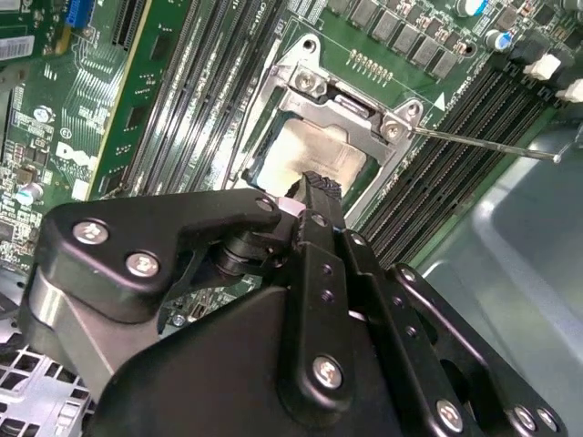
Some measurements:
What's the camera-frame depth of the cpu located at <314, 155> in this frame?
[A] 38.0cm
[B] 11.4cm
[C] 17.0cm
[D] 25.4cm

[C]

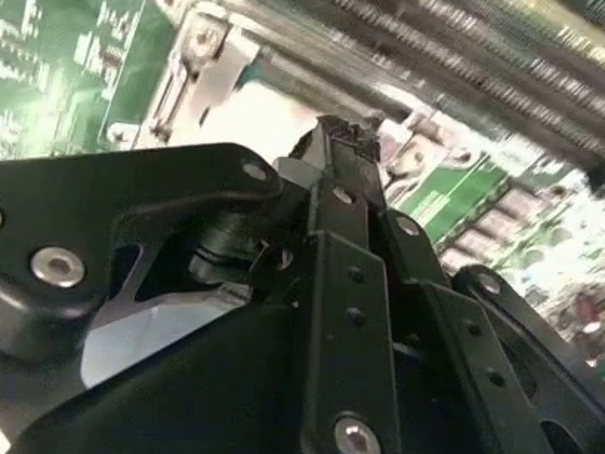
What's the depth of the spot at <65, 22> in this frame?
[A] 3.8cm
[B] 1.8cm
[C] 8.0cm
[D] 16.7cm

[D]

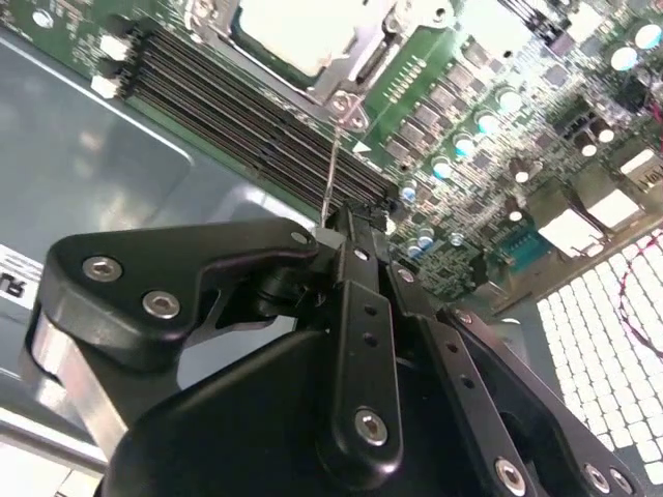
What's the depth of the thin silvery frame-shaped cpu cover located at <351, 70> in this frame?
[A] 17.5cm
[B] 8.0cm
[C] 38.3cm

[A]

